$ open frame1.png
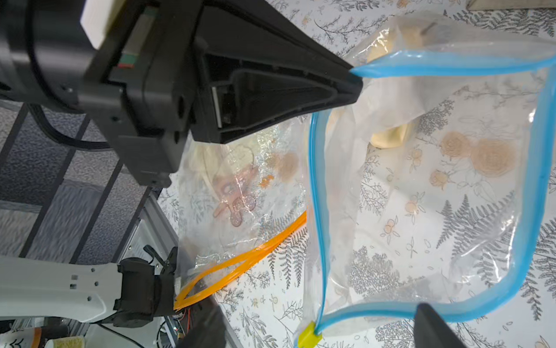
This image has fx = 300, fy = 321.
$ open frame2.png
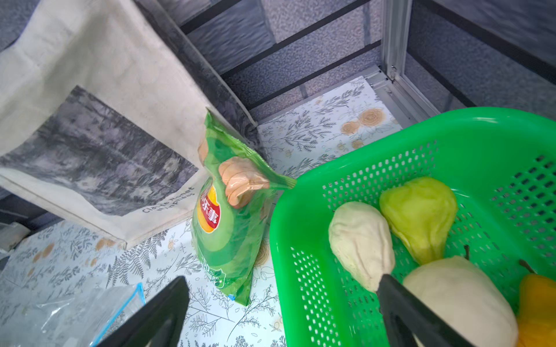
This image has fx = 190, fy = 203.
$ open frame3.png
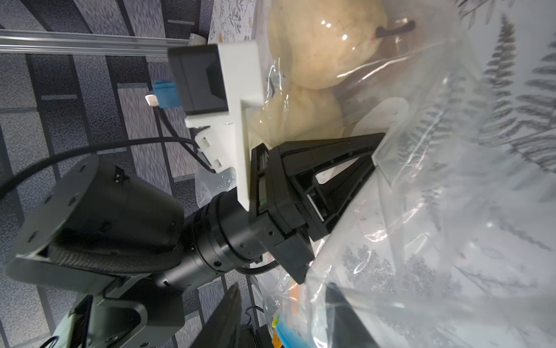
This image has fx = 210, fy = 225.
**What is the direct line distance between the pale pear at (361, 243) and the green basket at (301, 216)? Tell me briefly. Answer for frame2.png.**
Just about 7.0cm.

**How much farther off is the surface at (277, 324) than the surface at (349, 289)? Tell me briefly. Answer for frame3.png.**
22.1cm.

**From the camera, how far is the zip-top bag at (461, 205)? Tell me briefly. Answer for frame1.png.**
Estimated at 29.6cm.

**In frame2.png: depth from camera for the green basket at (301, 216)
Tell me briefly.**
Around 23.3cm.

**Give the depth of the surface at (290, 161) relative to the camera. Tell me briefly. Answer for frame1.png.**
Roughly 48.4cm.

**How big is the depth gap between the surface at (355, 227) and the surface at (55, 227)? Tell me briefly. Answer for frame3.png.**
Roughly 10.3cm.

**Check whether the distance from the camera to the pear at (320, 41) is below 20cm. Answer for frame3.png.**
Yep

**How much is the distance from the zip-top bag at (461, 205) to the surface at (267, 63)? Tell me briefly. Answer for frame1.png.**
Straight line: 27.2cm.

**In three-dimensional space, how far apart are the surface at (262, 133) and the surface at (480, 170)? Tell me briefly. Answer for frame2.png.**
Approximately 35.2cm.

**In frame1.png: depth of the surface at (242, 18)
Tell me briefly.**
It's roughly 12.4cm from the lens.

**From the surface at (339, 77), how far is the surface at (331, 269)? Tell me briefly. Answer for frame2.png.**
The distance is about 38.5cm.

